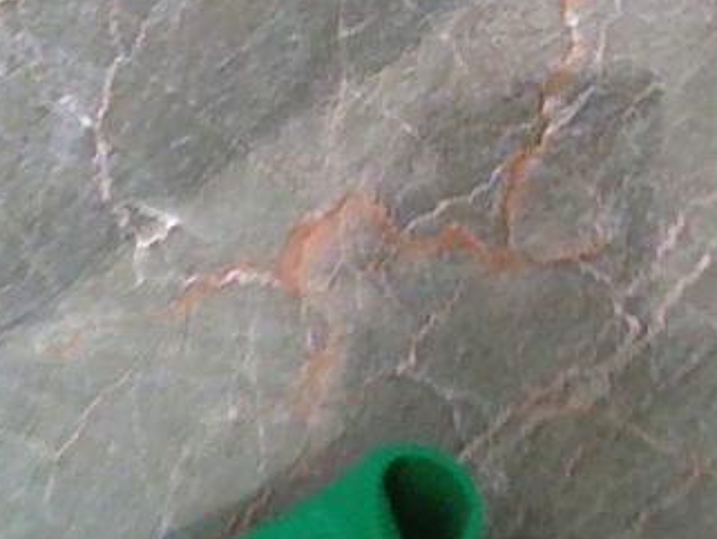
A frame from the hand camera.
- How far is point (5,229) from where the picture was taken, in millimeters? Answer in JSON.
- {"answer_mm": 120}
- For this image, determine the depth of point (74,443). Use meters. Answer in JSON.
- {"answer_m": 0.122}
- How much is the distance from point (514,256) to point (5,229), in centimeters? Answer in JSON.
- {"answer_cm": 6.8}
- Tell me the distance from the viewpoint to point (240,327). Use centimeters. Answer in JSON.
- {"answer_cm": 11.6}
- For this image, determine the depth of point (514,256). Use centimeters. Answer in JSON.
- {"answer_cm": 10.7}
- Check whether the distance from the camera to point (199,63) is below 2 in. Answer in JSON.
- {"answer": false}
